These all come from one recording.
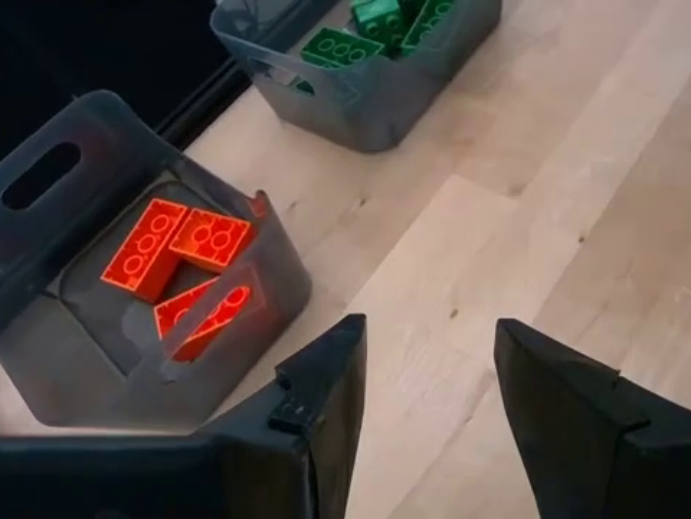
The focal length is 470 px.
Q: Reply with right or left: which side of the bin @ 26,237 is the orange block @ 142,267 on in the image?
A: Right.
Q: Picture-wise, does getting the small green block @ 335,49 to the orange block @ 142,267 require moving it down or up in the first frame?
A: Down.
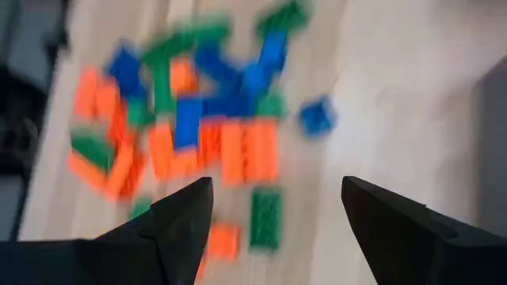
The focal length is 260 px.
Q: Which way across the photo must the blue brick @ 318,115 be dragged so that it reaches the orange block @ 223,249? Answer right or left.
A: Left.
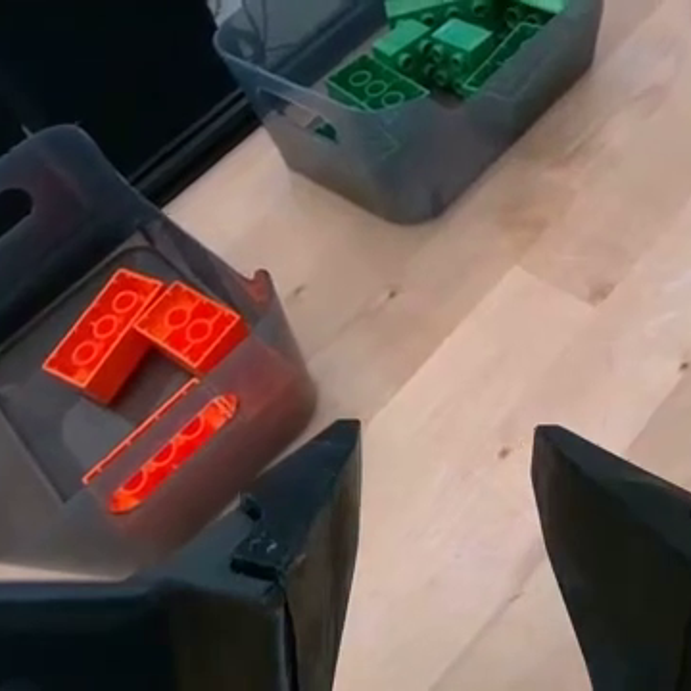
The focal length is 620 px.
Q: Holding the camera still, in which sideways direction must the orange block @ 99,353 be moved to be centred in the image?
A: Right.
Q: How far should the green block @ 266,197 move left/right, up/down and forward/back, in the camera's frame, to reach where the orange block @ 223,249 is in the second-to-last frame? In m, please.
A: Left: 0.046 m / down: 0.057 m / forward: 0.005 m.
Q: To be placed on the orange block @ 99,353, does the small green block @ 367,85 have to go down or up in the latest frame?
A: Down.
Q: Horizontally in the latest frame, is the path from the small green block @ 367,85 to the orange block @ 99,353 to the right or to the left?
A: Left.
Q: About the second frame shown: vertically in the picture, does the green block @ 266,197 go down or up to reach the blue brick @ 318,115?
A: Up.
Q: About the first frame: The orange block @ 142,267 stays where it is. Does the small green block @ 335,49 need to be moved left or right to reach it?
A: Left.
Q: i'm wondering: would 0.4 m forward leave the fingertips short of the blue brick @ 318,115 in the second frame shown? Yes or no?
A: No.
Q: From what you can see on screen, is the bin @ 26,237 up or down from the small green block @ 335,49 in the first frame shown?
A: Down.
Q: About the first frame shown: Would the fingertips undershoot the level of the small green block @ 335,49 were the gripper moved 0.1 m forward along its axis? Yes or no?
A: Yes.
